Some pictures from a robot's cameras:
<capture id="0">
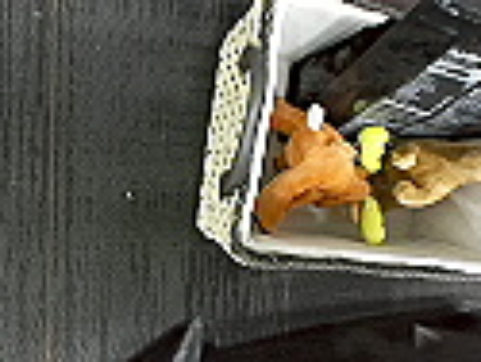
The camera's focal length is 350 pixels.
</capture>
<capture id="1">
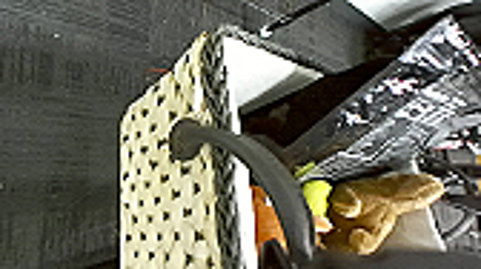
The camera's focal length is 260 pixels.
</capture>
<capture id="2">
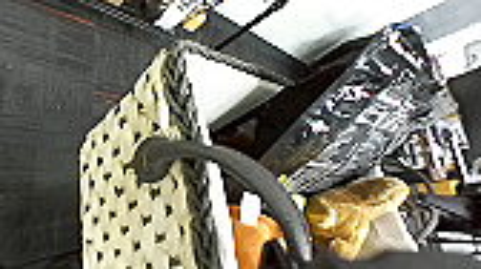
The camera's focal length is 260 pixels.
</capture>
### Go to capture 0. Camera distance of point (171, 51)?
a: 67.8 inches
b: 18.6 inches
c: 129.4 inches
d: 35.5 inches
b

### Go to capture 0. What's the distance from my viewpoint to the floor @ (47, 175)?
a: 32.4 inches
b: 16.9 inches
b

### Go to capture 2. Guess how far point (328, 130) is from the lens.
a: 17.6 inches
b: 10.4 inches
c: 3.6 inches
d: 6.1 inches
b

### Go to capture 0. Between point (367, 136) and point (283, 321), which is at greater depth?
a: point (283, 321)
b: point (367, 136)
a

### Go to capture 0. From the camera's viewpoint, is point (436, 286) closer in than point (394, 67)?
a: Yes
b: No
b

